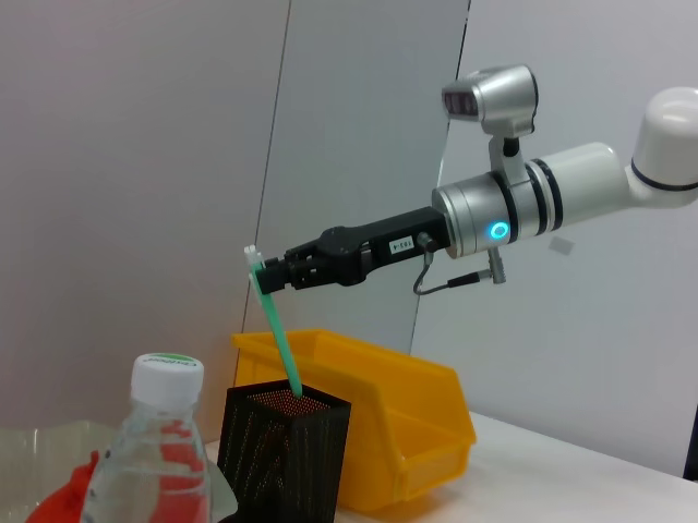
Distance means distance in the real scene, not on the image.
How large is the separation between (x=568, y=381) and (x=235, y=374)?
0.50 meters

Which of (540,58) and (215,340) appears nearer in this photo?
(215,340)

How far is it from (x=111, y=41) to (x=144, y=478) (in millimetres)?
359

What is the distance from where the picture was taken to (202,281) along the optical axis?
649 millimetres

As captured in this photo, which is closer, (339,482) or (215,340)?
(339,482)

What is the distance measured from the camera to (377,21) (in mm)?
816

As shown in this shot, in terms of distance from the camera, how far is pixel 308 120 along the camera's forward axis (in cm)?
73.9

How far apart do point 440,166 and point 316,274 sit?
1.885ft

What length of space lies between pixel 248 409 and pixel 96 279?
0.560 feet

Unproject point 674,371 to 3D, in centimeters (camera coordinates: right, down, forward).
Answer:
(44.3, 14.3, 89.4)

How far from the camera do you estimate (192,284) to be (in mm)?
639

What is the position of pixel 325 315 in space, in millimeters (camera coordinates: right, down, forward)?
(-21, 65, 839)

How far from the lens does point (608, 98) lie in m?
0.93

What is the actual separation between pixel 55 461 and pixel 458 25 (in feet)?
2.63

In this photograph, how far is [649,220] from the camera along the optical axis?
90.6 cm

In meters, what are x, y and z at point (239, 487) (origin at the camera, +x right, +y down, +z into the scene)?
(-0.078, 0.170, 0.508)

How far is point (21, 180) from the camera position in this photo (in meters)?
0.48

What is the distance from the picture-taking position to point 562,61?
957mm

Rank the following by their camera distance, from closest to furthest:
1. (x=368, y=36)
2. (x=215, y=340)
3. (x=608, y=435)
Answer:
(x=215, y=340)
(x=368, y=36)
(x=608, y=435)

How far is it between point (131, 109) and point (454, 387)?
1.309 ft

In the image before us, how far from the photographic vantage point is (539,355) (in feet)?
3.20

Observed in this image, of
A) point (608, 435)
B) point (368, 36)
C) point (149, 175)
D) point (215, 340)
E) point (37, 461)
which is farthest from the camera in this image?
point (608, 435)

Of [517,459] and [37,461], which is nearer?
[37,461]
